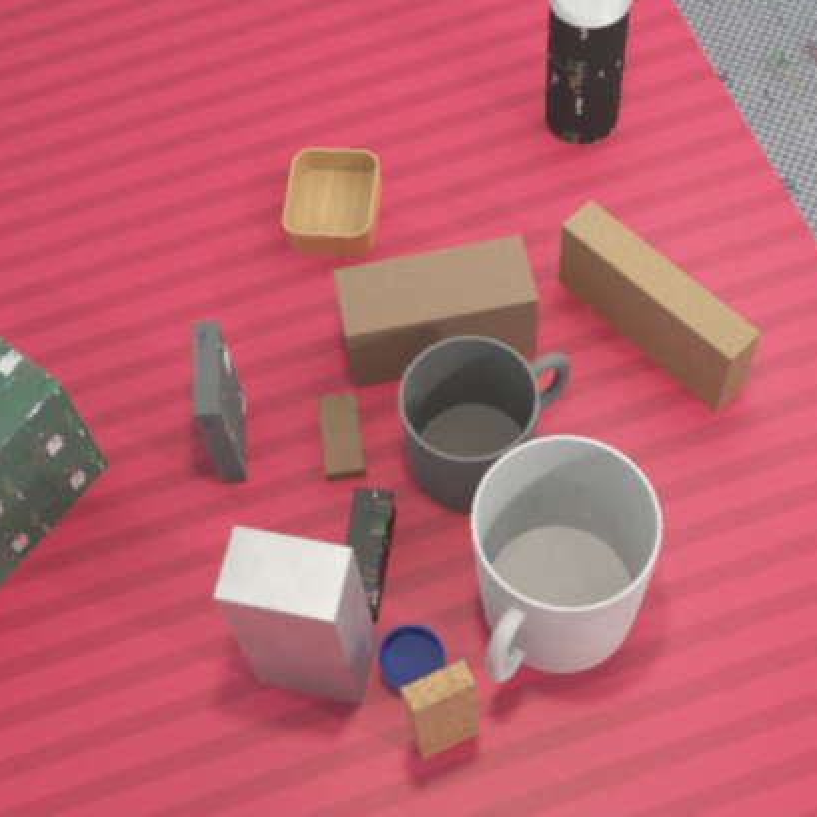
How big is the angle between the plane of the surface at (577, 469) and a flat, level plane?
around 89°
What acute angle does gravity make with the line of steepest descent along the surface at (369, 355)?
around 0°
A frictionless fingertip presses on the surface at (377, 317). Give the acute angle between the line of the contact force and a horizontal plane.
around 90°
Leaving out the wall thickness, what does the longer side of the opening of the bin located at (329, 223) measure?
around 7.0 cm
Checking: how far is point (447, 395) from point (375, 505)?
around 9.5 cm
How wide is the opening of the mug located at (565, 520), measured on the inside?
around 9.5 cm
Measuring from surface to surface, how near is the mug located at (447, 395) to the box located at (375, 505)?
around 2.0 cm
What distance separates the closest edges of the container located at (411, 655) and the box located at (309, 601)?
around 0.4 cm
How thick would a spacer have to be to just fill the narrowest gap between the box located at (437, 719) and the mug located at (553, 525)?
around 1.3 cm
